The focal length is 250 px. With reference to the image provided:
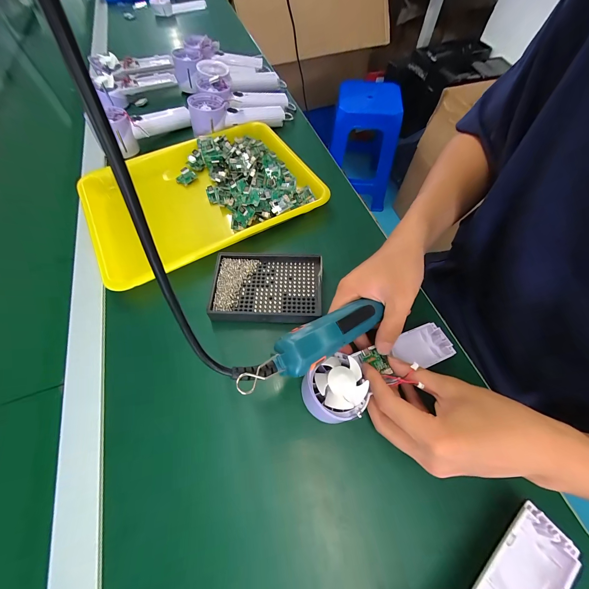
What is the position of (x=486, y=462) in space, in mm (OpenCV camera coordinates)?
(144, 126, 190)

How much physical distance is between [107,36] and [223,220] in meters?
0.990

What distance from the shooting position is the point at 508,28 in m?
1.008

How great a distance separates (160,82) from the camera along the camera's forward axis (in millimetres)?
550

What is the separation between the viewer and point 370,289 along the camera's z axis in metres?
0.263

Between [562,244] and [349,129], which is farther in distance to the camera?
[349,129]

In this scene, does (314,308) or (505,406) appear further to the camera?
(314,308)

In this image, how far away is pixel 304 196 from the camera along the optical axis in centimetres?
40.5

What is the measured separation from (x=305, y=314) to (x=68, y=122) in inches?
58.47

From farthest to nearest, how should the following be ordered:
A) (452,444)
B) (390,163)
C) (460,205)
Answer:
1. (390,163)
2. (460,205)
3. (452,444)

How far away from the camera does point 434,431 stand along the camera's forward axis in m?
0.190

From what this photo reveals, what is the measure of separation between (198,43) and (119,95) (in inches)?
7.92

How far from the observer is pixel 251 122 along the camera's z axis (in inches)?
18.86

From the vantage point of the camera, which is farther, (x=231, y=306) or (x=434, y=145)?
(x=434, y=145)

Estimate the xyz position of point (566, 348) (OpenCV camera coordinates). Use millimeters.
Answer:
(265, 53, 248)

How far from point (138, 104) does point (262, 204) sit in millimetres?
431

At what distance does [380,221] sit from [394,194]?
14.9 cm

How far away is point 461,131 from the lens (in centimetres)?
34.1

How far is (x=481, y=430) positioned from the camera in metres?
0.186

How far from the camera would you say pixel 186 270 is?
13.41 inches

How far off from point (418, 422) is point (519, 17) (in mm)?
1598

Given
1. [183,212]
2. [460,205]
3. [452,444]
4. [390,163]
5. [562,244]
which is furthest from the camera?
[390,163]

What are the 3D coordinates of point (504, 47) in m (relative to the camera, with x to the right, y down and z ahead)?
(0.852, -1.002, 1.031)
